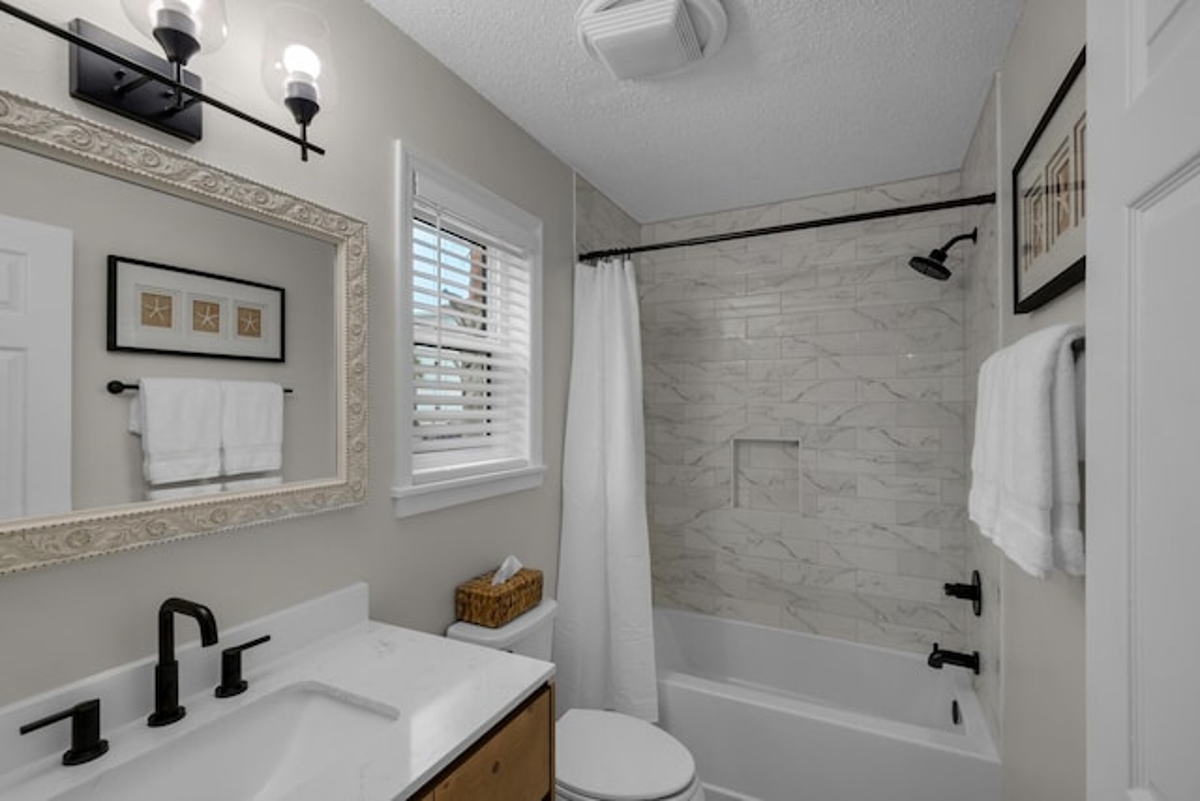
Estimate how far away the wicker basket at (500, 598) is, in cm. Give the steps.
Edges: (454, 604), (543, 594)
Real span ≈ 28.1 cm
Apparent span = √((543 − 454)² + (604 − 594)²) = 90 px
Focal length ≈ 560 px
Depth = focal length × real span / apparent span = 560 × 28.1 / 90 = 174.8 cm
